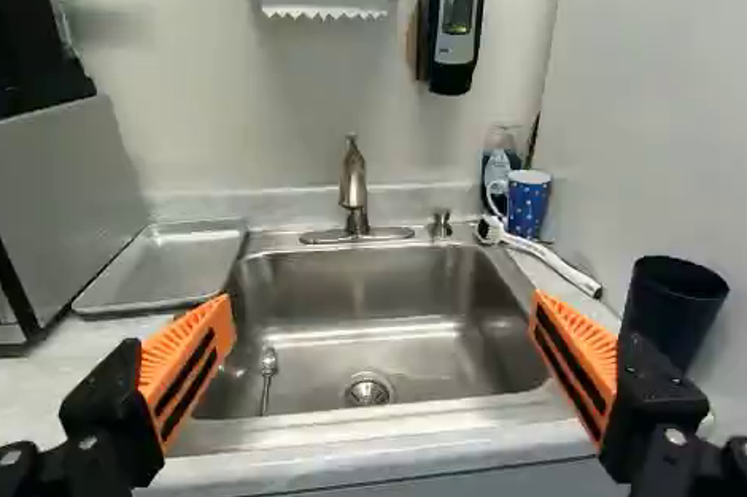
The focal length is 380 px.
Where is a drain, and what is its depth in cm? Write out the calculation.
Position in the image: (369, 389)
Edges: (347, 389), (390, 389)
Size in the image = 390 - 347 = 43 px
Real size ≈ 8.5 cm
Depth = focal length · real size / size in the image = 380 · 8.5 / 43 = 75.1 cm
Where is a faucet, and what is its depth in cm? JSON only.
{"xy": [358, 231], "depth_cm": 84.8}
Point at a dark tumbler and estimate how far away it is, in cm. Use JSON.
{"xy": [676, 296], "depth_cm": 39.0}
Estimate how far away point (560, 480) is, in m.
0.463
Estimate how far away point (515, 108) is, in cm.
89.6
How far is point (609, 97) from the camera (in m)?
0.618
